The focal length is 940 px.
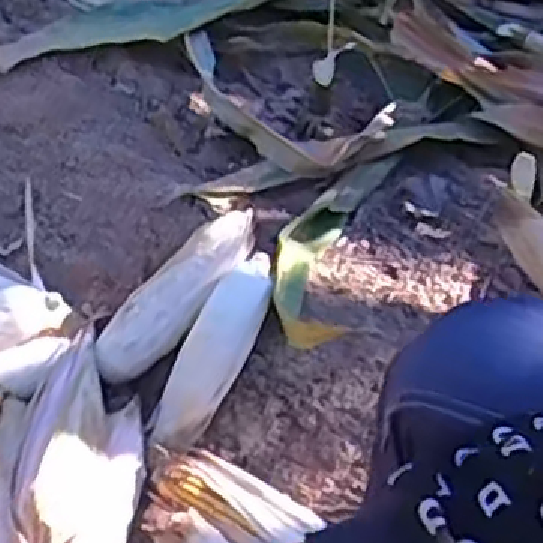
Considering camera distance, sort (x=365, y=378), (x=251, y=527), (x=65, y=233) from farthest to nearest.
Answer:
1. (x=65, y=233)
2. (x=365, y=378)
3. (x=251, y=527)

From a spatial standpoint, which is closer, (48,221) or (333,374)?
(333,374)

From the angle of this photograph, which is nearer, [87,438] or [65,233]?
[87,438]

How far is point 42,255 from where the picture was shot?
111.0 cm

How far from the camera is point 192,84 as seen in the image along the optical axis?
137.4cm

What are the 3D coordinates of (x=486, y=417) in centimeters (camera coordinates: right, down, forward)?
(9.7, 6.5, 43.2)

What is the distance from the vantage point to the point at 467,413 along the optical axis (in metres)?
0.437

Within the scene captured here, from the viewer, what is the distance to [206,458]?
0.912 meters

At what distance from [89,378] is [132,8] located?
734 millimetres

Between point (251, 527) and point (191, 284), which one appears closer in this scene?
point (251, 527)

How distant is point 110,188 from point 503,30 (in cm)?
65.6

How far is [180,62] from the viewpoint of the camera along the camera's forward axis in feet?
4.646

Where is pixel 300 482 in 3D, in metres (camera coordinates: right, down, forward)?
(0.028, 0.203, 0.933)

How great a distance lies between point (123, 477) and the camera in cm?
92.6

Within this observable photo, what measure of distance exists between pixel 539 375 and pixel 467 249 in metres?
0.747

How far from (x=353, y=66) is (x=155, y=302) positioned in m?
0.594

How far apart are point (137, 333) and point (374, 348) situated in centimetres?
24.8

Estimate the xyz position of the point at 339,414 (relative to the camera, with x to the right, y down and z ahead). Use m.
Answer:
(0.067, 0.141, 0.950)

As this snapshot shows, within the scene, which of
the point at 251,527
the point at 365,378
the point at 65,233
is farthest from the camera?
the point at 65,233

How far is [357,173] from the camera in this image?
4.193ft

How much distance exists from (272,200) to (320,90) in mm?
186

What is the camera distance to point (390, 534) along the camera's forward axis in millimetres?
353

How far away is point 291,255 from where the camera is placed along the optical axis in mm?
1071
